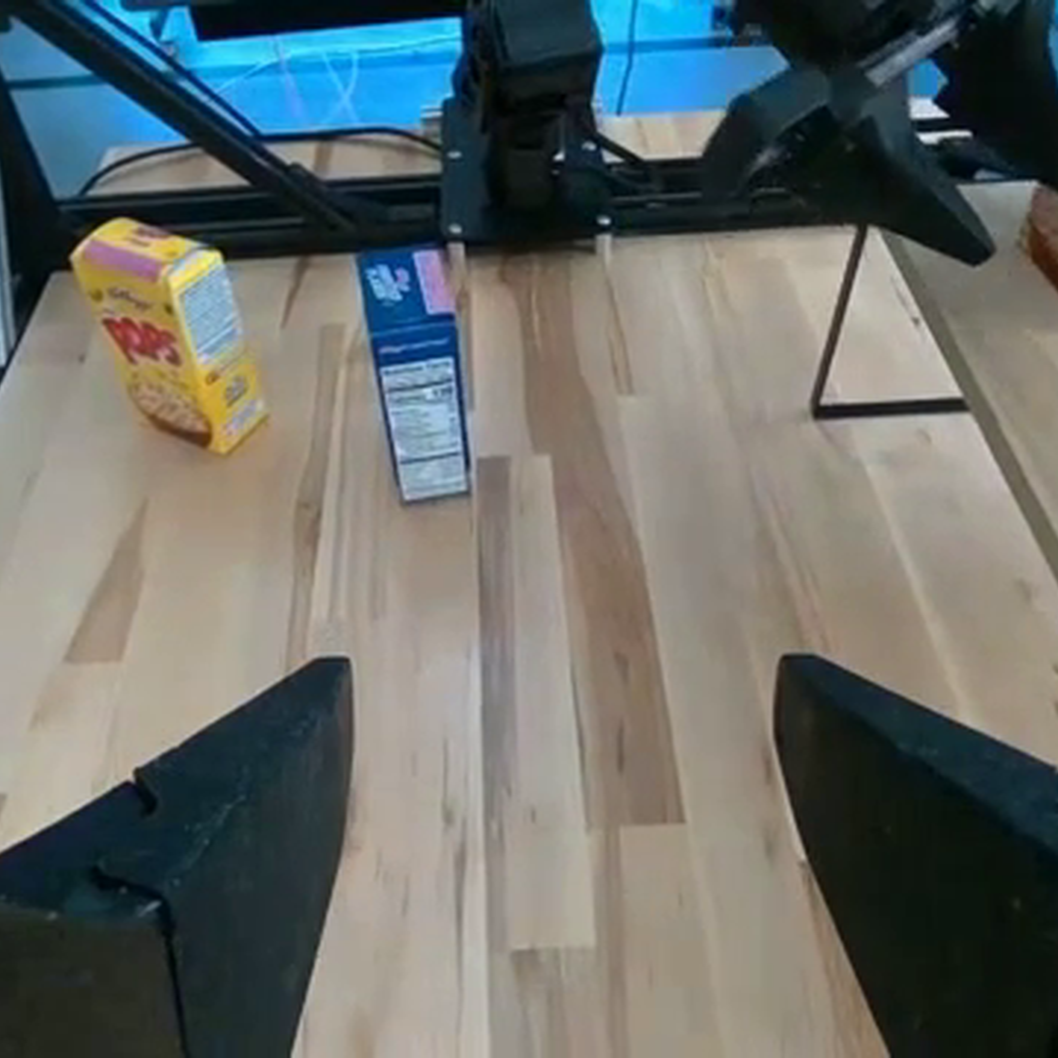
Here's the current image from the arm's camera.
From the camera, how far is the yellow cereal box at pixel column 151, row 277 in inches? The camera is 19.3 in from the yellow cereal box at pixel column 151, row 277.
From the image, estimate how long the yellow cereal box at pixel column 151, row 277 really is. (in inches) Estimated 5.4 in.
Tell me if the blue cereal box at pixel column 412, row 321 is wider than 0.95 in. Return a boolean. true
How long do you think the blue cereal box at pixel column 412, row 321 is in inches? Probably 5.3 in.
